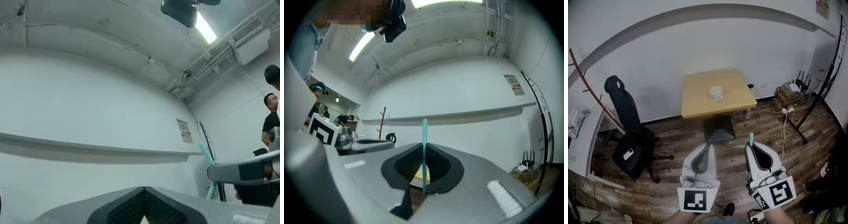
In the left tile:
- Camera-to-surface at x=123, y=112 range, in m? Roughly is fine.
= 1.3
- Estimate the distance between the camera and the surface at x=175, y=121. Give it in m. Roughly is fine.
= 1.9
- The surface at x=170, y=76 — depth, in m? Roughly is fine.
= 2.2
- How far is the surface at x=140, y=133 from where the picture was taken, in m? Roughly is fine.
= 1.2
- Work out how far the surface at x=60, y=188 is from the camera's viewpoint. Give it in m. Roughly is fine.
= 0.5
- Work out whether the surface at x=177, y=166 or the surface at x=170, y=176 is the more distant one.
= surface at x=177, y=166
